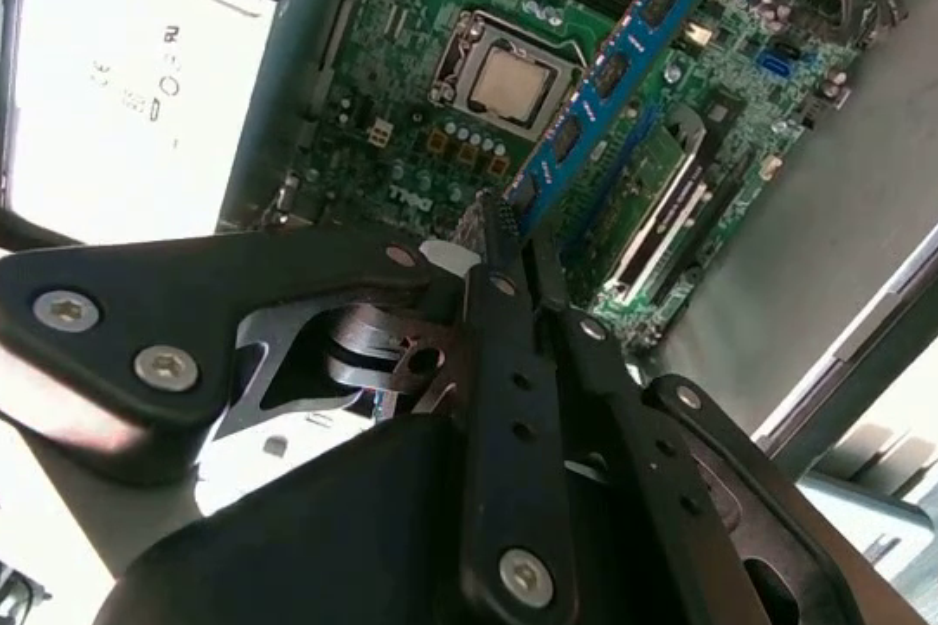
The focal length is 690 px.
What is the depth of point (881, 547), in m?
0.508
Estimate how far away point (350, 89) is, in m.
0.368
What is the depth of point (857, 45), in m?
0.338
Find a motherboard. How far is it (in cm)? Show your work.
Pixel: (483, 21)
Edges: (349, 10), (784, 160)
Span in the image = √((784 − 349)² + (160 − 10)²) = 460 px
True span ≈ 24.6 cm
Depth = focal length × true span ÷ span in the image = 690 × 24.6 ÷ 460 = 36.9 cm
